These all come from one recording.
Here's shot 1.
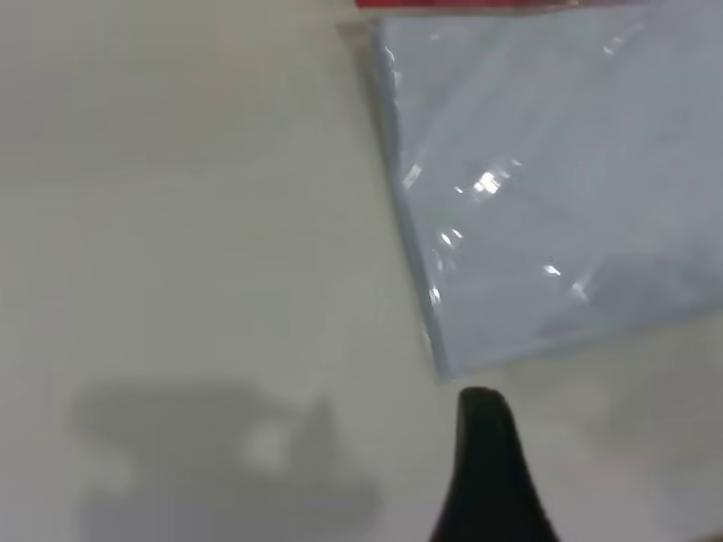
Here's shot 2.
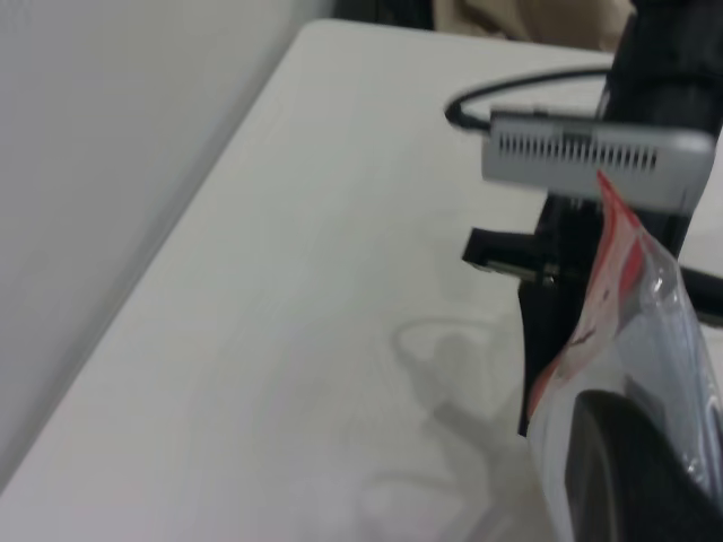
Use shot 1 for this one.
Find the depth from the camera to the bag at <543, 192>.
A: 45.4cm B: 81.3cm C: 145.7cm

A

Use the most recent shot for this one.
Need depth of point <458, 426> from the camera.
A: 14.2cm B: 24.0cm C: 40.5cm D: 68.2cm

C

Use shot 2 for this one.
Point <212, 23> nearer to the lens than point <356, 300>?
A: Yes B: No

B

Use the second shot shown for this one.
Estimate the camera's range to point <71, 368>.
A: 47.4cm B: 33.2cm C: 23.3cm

A

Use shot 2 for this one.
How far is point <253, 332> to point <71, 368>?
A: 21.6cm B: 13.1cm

B

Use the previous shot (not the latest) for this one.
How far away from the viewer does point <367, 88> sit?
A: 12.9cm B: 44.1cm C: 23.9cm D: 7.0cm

B

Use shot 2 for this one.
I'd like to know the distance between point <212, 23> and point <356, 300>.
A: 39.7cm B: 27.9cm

B

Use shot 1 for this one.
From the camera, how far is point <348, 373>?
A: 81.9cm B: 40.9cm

B

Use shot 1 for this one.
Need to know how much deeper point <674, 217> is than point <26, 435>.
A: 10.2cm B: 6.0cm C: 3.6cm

A

